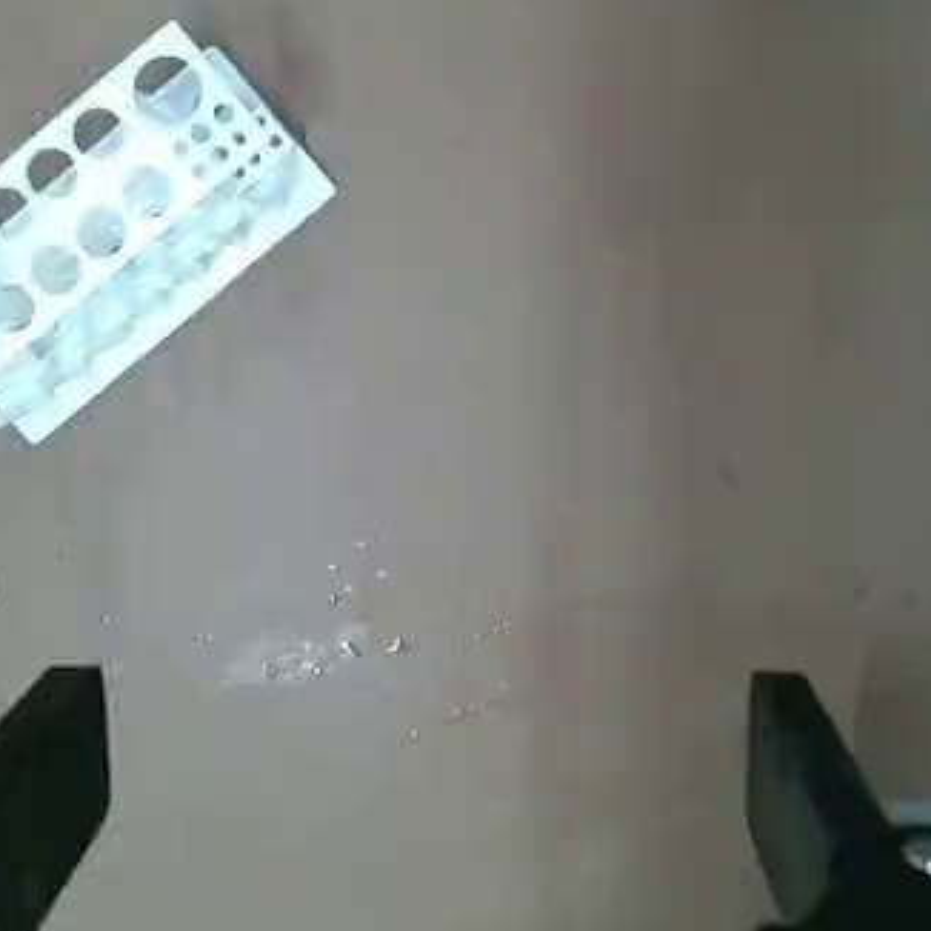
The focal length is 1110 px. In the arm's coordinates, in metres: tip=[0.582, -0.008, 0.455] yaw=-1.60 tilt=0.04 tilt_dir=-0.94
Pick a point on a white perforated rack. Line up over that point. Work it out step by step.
White perforated rack: pixel (124, 215)
Where the gripper would land: (466, 337)
Error right in the picture ≈ -0.154 m
Error up in the picture ≈ 0.068 m
Picture right, in the arm's axes = (cos(yaw), sin(yaw)) = (cos(-1.60), sin(-1.60)) = (-0.029, -1.000)
Picture up, in the arm's axes = (-sin(yaw), cos(yaw)) = (1.000, -0.029)
Move = error right × picture right + error up × picture up = -0.154 × (-0.029, -1.000) + 0.068 × (1.000, -0.029) = (0.072, 0.152) m
Target = tip + move = (0.582, -0.008) + (0.072, 0.152) = (0.654, 0.144) m
Length of the move = √(0.072² + 0.152²) = 0.168 m
Lined up before the move (within 0.02 m)? 0.168 ≥ 0.02, so no
